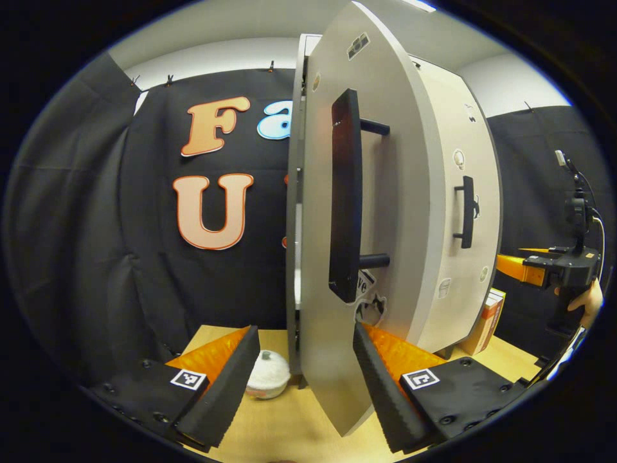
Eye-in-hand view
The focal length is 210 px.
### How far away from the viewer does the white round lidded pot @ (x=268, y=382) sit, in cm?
The camera sees the white round lidded pot @ (x=268, y=382) at a depth of 34.1 cm.

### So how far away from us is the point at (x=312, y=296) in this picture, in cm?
The estimated depth of the point at (x=312, y=296) from the camera is 31.2 cm.

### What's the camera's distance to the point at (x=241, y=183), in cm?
In this image, the depth of the point at (x=241, y=183) is roughly 68.7 cm.

